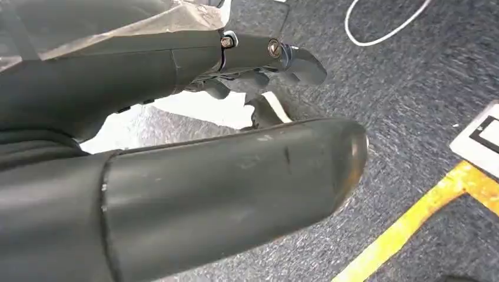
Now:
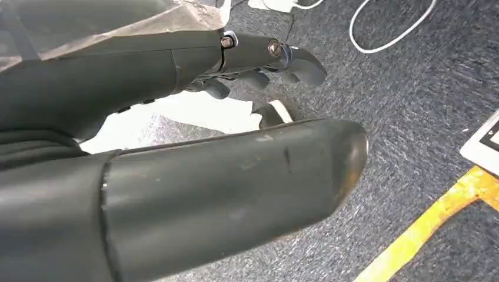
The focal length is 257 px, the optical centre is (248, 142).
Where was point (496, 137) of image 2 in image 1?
[484, 132]
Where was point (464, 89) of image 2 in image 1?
[456, 84]
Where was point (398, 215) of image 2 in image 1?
[388, 207]
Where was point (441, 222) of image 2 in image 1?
[429, 214]
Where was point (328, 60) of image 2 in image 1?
[323, 52]
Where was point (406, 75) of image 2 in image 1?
[401, 69]
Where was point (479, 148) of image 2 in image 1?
[468, 144]
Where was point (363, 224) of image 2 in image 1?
[353, 216]
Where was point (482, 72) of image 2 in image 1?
[474, 68]
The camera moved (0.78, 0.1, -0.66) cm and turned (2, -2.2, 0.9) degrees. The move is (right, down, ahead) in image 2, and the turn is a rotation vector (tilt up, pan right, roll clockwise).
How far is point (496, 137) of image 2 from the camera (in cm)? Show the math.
Same point in image 1: (484, 132)
Lens distortion: small
Corrected for the turn = (484, 132) rotated by (-2, 2.2, -0.9) degrees = (502, 137)
Shift in x = 502 − 496 = 6 px, too small to triangulate
Depth ≈ 50.8 cm
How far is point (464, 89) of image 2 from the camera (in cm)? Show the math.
Same point in image 1: (456, 84)
Lens distortion: small
Corrected for the turn = (456, 84) rotated by (-2, 2.2, -0.9) degrees = (470, 88)
Shift in x = 470 − 464 = 6 px, too small to triangulate
Depth ≈ 56.2 cm
